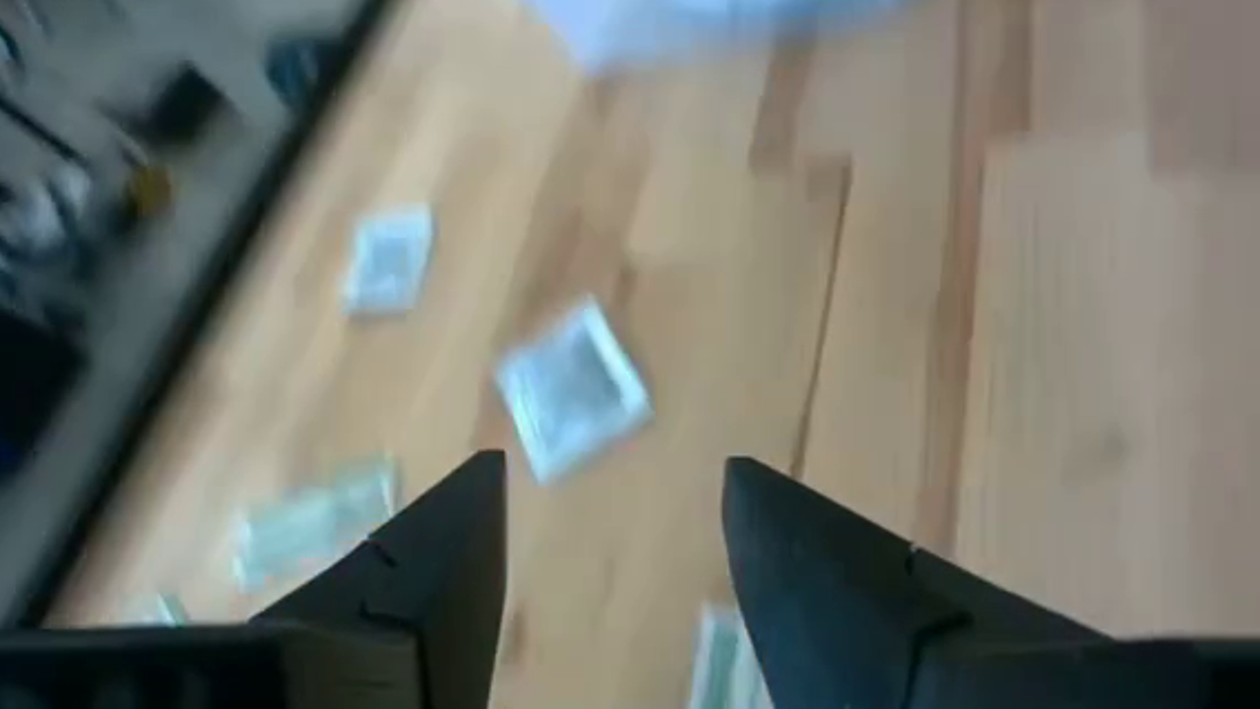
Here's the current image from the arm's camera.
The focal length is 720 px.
Q: need width of the square white packet at (x=572, y=385)
Measure in centimeters. A rough figure will do. Write numbers in words.
A: Five centimetres
Q: What's the distance from my viewpoint to the square white packet at (x=572, y=385), in centimeters? A rough figure will do. Write numbers in words.
A: Twenty-eight centimetres
